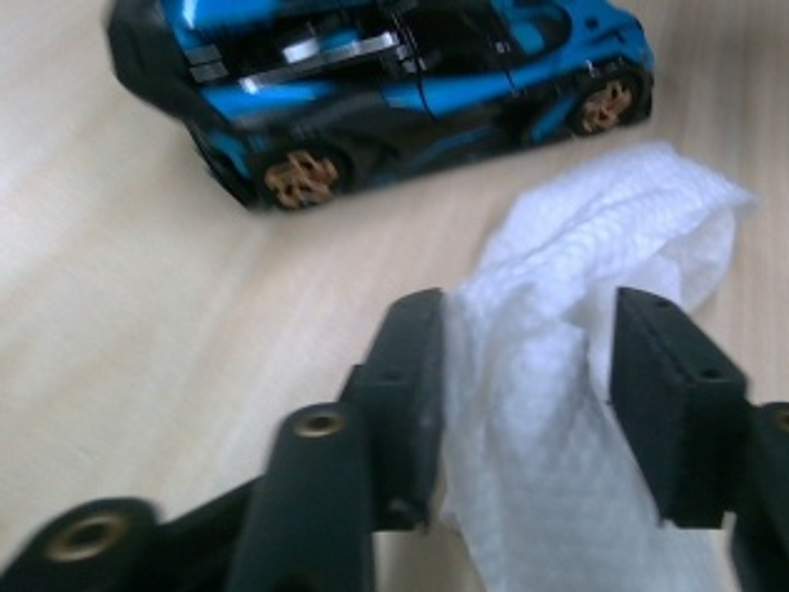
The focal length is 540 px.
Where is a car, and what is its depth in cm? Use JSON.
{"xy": [335, 96], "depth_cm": 12.7}
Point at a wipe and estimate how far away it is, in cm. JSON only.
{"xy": [625, 223], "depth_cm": 11.1}
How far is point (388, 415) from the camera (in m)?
0.067
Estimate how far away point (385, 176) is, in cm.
14.3
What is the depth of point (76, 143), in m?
0.144
